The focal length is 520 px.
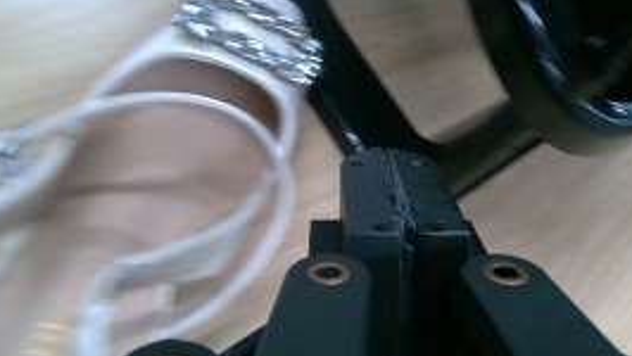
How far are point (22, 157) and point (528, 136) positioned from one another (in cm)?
18.4

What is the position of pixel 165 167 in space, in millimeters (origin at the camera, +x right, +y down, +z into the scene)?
(-61, -4, 212)

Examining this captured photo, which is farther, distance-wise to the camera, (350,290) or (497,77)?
(497,77)

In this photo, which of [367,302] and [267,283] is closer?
[367,302]

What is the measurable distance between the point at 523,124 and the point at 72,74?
178mm

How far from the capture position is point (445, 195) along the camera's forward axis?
0.096 metres

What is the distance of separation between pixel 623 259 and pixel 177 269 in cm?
25.1

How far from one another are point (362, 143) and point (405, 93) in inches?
2.21

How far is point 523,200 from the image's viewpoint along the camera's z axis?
0.282 m

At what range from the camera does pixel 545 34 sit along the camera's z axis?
0.492 feet

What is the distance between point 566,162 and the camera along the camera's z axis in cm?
30.9

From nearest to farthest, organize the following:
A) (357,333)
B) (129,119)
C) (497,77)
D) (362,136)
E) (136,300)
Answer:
(357,333) → (497,77) → (136,300) → (129,119) → (362,136)

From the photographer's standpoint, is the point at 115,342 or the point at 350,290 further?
the point at 115,342

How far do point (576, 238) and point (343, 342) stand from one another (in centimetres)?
26.6

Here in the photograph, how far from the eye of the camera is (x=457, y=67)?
12.15 inches

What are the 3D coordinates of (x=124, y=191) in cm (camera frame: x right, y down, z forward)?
(-7.4, 0.5, 20.2)

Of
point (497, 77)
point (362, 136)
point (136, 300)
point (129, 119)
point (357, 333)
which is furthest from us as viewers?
point (362, 136)

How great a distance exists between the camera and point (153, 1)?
0.807 ft

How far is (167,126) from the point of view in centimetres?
21.4

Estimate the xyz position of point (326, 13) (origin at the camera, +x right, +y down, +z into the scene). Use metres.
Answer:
(0.006, -0.087, 0.272)

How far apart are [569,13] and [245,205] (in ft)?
0.458

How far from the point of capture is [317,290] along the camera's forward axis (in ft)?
0.236

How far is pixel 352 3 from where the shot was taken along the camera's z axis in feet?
0.975
